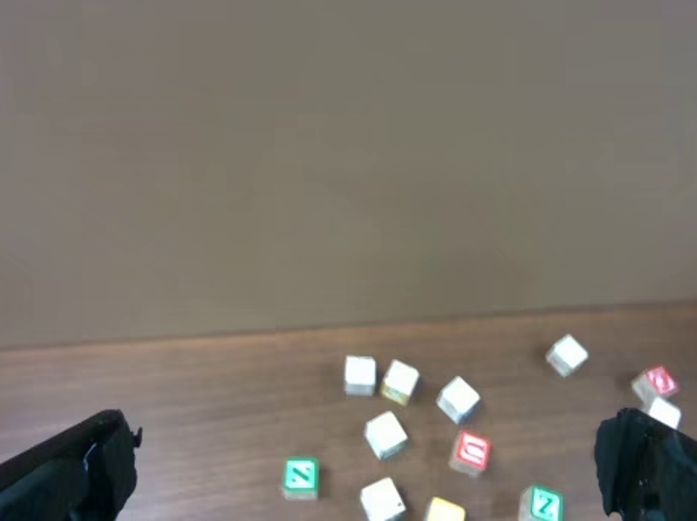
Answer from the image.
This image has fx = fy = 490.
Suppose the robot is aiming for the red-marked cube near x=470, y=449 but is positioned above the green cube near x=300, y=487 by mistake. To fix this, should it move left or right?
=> right
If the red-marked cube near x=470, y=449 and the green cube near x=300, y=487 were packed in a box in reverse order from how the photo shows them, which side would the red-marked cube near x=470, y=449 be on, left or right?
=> left
